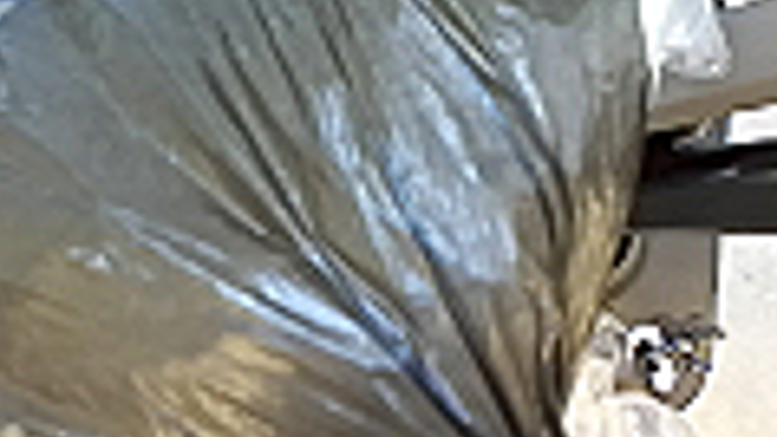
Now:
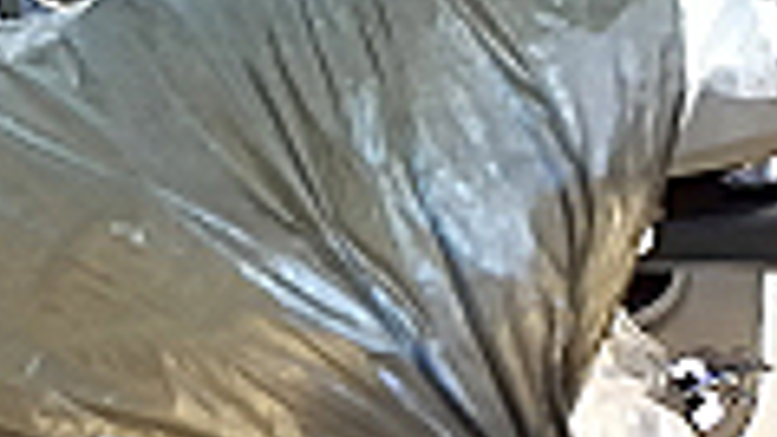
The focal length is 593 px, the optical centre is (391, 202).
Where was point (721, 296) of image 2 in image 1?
[677, 262]
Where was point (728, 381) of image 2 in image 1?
[681, 348]
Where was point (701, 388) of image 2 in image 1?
[656, 354]
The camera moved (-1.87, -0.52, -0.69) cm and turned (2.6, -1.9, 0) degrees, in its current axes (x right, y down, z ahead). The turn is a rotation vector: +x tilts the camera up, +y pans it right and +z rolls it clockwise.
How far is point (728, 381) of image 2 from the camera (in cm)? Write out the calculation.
Match in image 1: (681, 348)
Lens distortion: small
Corrected for the turn = (681, 348) rotated by (-2.6, 1.9, 0) degrees = (710, 380)
Disparity in x = 710 - 728 = -18 px
Pixels from centre = 710 - 391 = 319 px
Depth = (focal length * move right - pixels from centre * move ahead) / disparity = (593 * (-1.87) - 319 * (-0.69)) / (-18) = (-1108.91 - (-220.11)) / (-18) = -888.8 / (-18) = 49.4 cm
